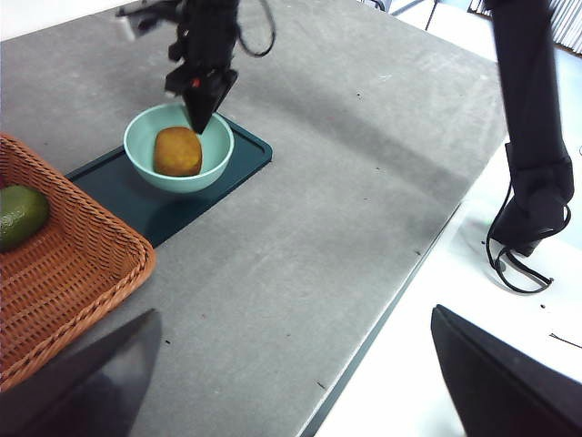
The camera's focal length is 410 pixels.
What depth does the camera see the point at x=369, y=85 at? About 79.3 cm.
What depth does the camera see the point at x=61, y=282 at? About 43.0 cm.
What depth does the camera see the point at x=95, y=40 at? About 76.2 cm.
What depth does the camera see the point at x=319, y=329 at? About 44.7 cm.
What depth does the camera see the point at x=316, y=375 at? About 41.3 cm.
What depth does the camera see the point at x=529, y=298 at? About 50.9 cm.
